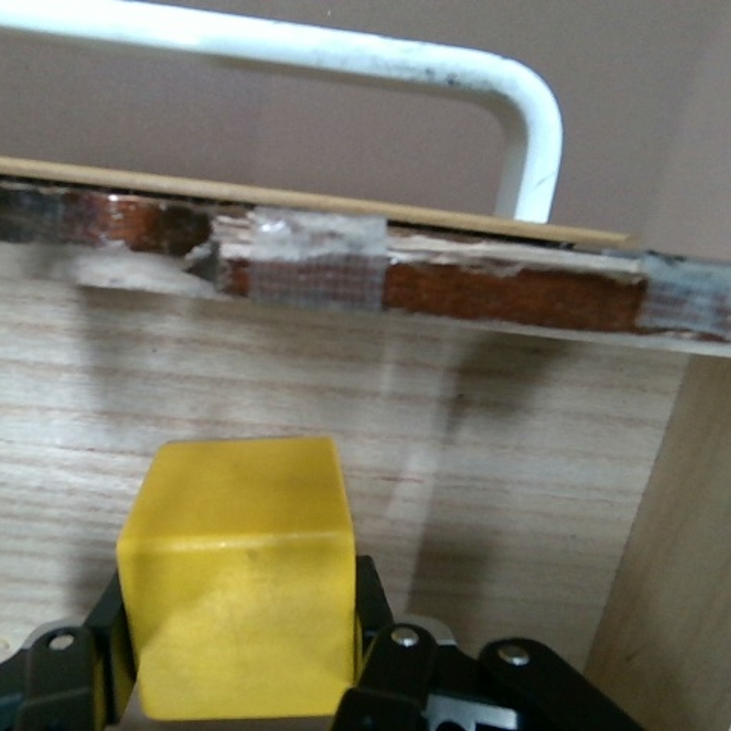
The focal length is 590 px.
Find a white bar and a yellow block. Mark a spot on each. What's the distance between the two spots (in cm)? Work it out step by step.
White bar: pixel (488, 79), depth ≈ 11.2 cm
Yellow block: pixel (238, 539), depth ≈ 12.2 cm
Difference across the image ≈ 10.3 cm
Depth difference = 12.2 − 11.2 = 1.0 cm
Distance = √(difference across the image² + depth difference²) = √(10.3² + 1.0²) = 10.3 cm
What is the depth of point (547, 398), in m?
0.166
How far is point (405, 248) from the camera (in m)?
0.088
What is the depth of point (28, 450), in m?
0.166
